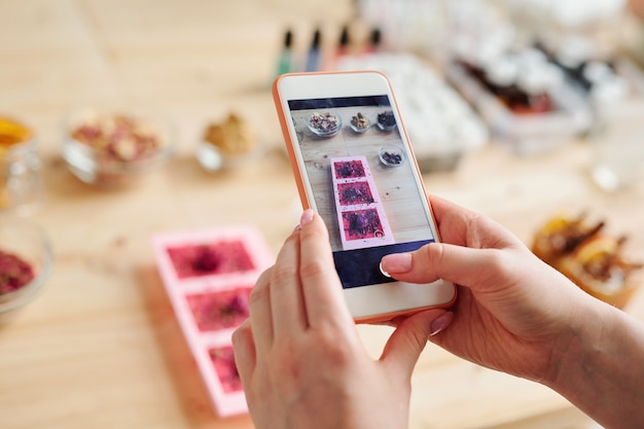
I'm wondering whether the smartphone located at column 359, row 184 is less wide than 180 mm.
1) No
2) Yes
2
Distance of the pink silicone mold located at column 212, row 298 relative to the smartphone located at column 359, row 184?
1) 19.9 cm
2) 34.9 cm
1
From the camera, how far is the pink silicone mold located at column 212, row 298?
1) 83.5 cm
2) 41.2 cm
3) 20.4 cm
1
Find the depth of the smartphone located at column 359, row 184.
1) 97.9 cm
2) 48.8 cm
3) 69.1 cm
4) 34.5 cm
3
